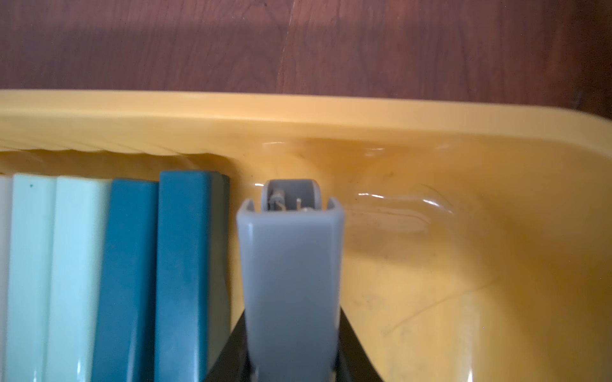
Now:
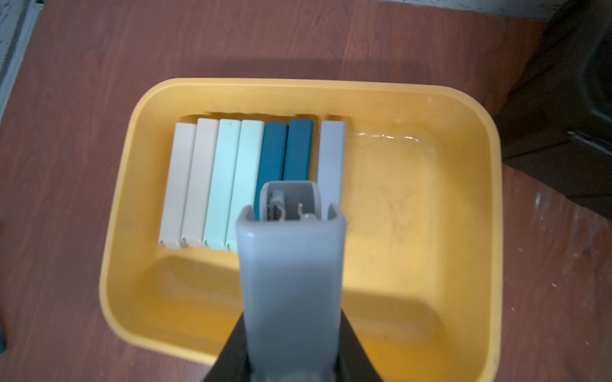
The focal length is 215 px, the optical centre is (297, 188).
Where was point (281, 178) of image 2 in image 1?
[144, 306]
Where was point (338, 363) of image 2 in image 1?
on the gripper
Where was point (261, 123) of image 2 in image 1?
[98, 185]
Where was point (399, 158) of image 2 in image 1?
[401, 234]
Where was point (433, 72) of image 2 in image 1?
[474, 47]
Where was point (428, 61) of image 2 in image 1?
[463, 24]
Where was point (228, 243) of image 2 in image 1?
out of view
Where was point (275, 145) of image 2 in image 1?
[127, 233]
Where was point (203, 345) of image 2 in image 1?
out of view
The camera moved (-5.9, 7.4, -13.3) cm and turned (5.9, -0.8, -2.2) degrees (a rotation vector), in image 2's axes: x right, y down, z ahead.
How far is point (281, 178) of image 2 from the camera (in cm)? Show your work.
Match in image 1: (144, 306)
Lens distortion: small, but non-square pixels can throw off triangulation
Estimated depth ≈ 23.5 cm
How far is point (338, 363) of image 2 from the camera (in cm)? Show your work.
Match in image 1: it moves with the camera, so can't triangulate
Estimated depth ≈ 7.1 cm
